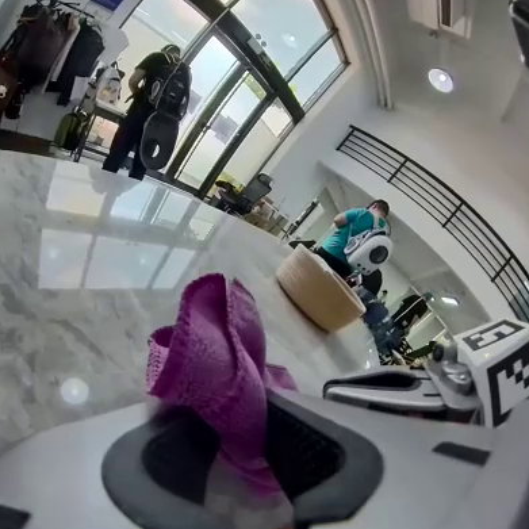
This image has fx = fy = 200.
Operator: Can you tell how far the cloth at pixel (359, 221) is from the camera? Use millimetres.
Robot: ~1713 millimetres.
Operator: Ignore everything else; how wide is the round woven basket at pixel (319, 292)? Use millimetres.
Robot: ~99 millimetres.
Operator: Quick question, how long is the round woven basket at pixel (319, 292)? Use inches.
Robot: ~7.7 inches.
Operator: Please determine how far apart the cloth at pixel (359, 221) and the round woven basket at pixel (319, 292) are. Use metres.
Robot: ~1.790 metres.
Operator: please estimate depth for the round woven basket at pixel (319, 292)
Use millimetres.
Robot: ~383 millimetres.
